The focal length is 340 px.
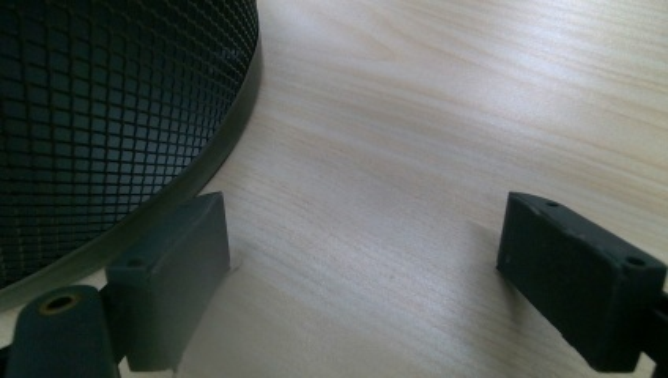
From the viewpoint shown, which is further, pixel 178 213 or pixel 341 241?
pixel 341 241

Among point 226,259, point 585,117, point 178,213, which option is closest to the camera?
point 178,213

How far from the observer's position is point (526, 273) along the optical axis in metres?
0.08

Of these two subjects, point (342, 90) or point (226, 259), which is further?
point (342, 90)

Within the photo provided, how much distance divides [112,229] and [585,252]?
0.391ft

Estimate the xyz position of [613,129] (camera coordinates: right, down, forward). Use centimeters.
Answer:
(10.6, -2.2, 12.9)

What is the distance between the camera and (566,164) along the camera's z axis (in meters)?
0.12

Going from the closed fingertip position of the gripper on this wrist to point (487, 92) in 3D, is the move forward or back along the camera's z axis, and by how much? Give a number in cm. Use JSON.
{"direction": "forward", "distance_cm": 2.5}

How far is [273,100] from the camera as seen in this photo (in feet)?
0.44

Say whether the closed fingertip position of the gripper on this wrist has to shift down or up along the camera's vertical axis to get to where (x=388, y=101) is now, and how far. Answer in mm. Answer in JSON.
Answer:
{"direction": "up", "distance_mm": 41}

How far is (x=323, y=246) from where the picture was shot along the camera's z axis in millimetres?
107

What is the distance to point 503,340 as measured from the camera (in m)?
0.09

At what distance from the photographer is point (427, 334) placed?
0.10 meters

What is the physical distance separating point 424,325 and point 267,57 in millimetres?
120

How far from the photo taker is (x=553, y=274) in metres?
0.07

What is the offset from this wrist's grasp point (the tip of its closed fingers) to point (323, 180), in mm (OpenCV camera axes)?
(-12, -9, 5)

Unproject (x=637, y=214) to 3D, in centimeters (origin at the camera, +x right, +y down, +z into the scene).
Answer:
(10.0, 0.9, 11.2)

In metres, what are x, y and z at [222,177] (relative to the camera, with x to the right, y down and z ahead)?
(-0.038, -0.004, 0.118)

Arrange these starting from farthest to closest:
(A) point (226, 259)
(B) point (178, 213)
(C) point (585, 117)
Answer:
(C) point (585, 117) → (A) point (226, 259) → (B) point (178, 213)

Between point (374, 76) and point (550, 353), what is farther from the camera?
point (374, 76)

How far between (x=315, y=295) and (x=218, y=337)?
2.9cm

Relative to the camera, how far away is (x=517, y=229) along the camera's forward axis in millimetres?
81

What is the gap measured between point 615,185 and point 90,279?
167mm

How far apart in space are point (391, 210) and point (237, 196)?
0.05 meters

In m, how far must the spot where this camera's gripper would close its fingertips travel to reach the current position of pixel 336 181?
0.01

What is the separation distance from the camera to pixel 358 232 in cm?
10.9

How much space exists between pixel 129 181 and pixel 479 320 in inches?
4.28
